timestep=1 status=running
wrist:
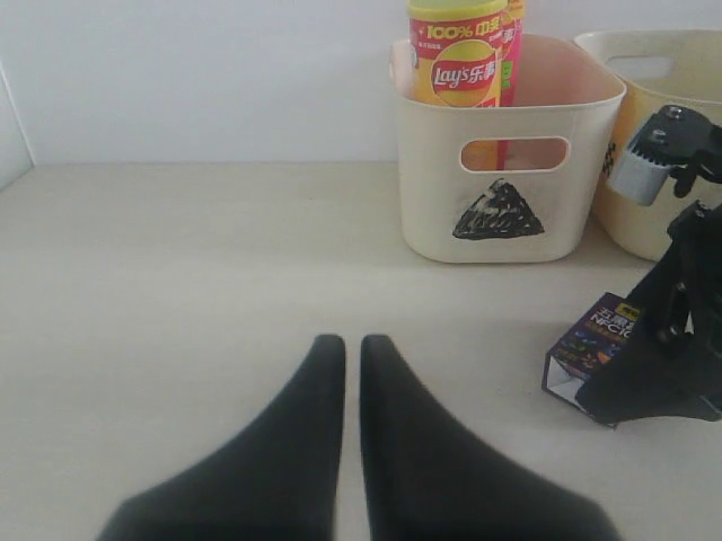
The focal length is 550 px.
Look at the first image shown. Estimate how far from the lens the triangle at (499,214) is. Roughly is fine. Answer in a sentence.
From the lens, the triangle at (499,214) is about 45 centimeters away.

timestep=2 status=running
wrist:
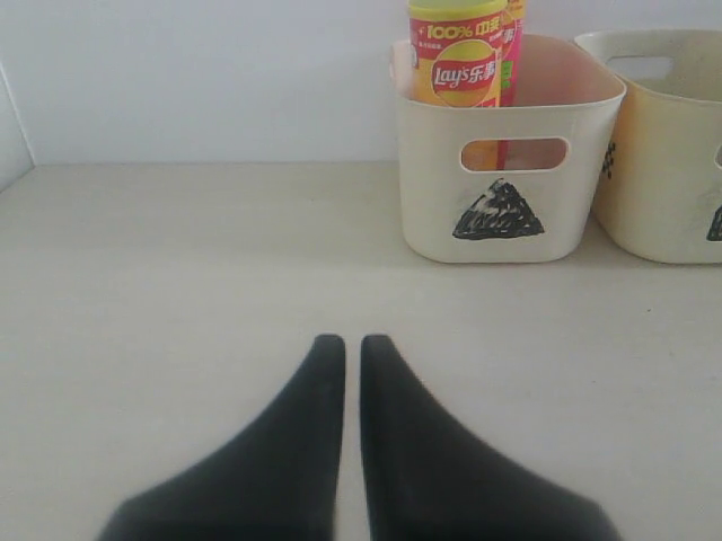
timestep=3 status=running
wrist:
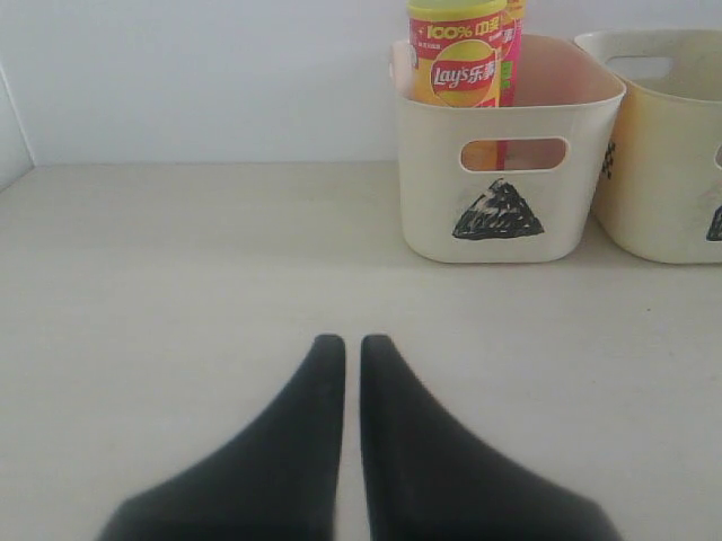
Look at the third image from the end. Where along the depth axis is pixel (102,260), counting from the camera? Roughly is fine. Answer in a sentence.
The distance between the lens and pixel (102,260) is 52 centimeters.

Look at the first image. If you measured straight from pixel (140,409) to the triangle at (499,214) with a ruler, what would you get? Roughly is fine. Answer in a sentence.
Taking depth into account, pixel (140,409) and the triangle at (499,214) are 30 centimeters apart.

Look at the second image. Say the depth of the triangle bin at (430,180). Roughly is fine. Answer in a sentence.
Looking through the camera, the triangle bin at (430,180) is about 44 centimeters away.

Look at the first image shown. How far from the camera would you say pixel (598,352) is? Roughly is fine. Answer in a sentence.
From the lens, pixel (598,352) is about 34 centimeters away.

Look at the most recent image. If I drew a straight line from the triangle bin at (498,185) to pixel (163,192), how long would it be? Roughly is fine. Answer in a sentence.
The distance of the triangle bin at (498,185) from pixel (163,192) is about 39 centimeters.

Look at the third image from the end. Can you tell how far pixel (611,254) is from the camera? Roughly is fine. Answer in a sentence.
The range from the camera to pixel (611,254) is 49 centimeters.

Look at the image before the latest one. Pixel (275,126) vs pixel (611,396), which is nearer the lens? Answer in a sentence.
Checking pixel (275,126) against pixel (611,396), the one with less depth is pixel (611,396).

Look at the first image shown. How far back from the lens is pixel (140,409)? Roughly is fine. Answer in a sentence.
From the lens, pixel (140,409) is about 36 centimeters away.

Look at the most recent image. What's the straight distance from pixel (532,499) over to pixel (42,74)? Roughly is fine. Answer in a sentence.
The distance of pixel (532,499) from pixel (42,74) is about 74 centimeters.

